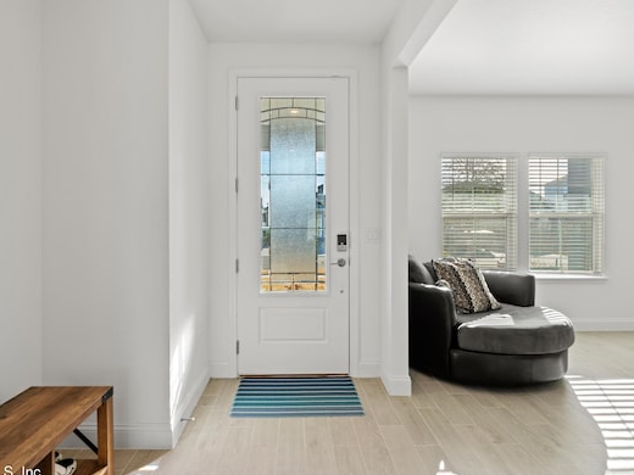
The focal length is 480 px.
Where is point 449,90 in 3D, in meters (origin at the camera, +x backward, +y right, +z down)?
(-5.04, 1.37, -1.52)

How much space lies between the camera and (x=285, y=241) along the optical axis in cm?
376

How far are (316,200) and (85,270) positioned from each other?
1.82m

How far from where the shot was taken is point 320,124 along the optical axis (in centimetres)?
376

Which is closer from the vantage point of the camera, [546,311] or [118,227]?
[118,227]

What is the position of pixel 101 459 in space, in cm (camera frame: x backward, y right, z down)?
(-216, -99, 102)

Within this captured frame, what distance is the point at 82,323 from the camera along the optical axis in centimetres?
250

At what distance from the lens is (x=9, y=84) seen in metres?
2.18

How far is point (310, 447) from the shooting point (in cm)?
255

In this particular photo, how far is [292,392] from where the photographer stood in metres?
3.41

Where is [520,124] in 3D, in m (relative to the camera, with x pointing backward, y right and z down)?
(-5.32, 2.20, -1.22)

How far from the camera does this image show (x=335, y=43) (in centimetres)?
370

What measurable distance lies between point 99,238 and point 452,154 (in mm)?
3903

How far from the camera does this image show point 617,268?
5.46 metres

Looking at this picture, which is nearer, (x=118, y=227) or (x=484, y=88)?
(x=118, y=227)

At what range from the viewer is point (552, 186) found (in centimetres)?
543

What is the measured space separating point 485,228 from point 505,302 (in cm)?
106

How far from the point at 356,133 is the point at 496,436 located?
7.49 feet

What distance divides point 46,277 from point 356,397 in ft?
6.87

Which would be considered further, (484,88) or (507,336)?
(484,88)

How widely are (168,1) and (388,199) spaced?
6.18 feet

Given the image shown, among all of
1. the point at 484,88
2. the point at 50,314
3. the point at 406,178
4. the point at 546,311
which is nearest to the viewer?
the point at 50,314

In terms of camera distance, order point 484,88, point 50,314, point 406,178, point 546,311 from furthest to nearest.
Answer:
point 484,88 > point 546,311 > point 406,178 > point 50,314
